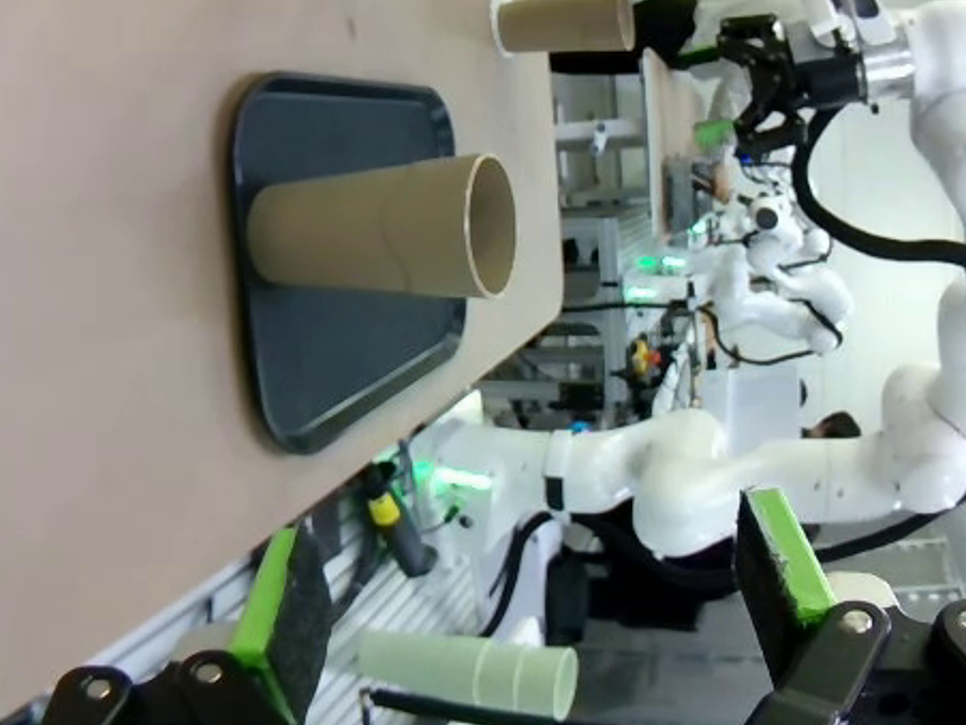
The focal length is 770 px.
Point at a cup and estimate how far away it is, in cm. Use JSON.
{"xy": [426, 227], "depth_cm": 42.2}
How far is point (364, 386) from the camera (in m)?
0.63
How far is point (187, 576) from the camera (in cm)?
42.3
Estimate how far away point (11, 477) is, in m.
0.31
